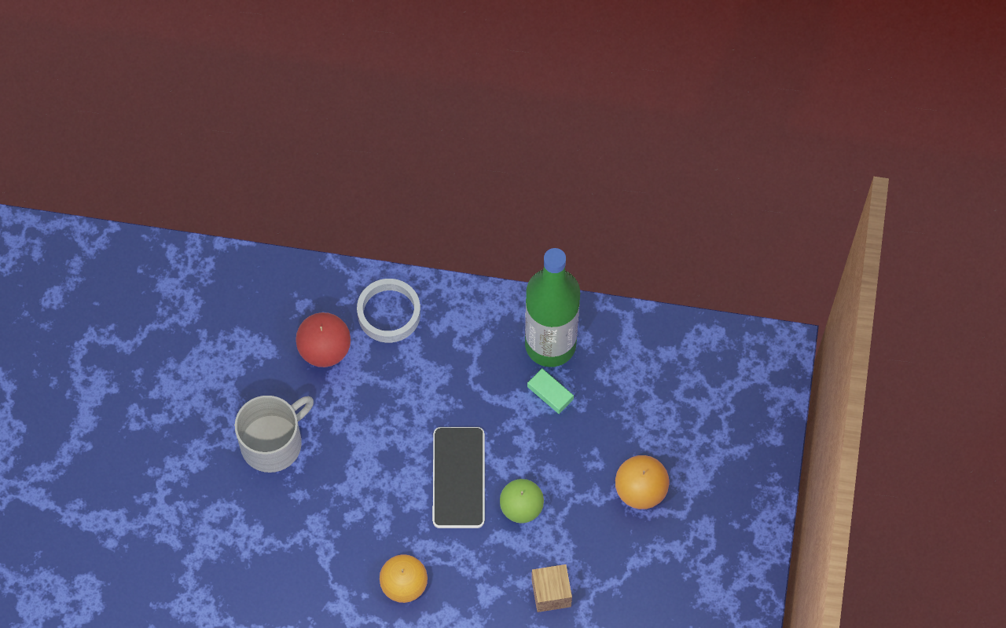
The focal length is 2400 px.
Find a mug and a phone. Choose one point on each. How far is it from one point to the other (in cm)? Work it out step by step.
Mug: pixel (270, 432), depth ≈ 348.0 cm
Phone: pixel (458, 477), depth ≈ 344.8 cm
Gap across the image ≈ 28.0 cm
Depth gap = 348.0 - 344.8 = 3.2 cm
Straight-line distance = √(gap across the image² + depth gap²) = √(28.0² + 3.2²) = 28.2 cm
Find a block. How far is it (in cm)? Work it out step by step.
Position in the image: (551, 588)
Edges: (548, 567), (555, 608)
Size in pixels = √((555 - 548)² + (608 - 567)²) = 42 px
Actual size ≈ 5.9 cm
Distance = focal length × actual size / size in pixels = 2400 × 5.9 / 42 = 337.1 cm
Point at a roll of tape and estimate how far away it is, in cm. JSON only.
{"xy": [383, 287], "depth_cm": 356.1}
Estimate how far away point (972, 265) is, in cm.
443.5
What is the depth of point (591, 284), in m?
4.419
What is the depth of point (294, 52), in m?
4.613
